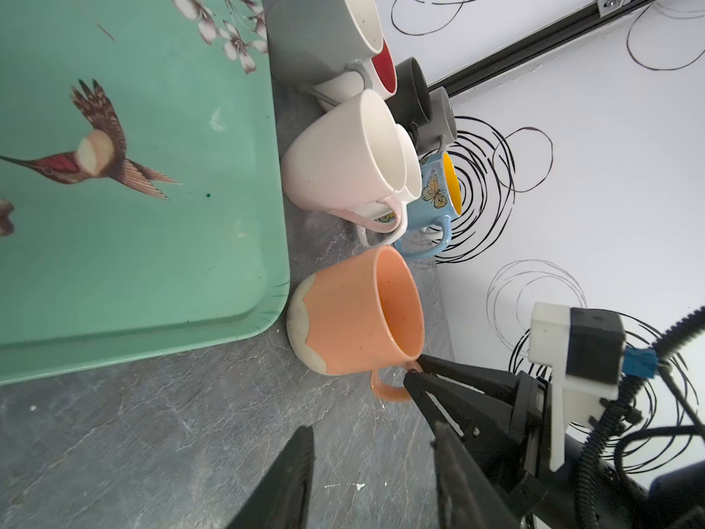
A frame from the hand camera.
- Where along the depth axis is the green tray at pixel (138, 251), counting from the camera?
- 17.6 centimetres
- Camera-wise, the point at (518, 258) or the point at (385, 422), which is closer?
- The point at (385, 422)
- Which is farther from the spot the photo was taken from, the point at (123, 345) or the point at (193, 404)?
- The point at (193, 404)
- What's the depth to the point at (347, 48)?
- 25.7 centimetres
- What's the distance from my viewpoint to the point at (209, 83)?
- 23.5 centimetres
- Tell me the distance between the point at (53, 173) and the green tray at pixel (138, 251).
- 4.7 centimetres
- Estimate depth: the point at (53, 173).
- 15.3 centimetres
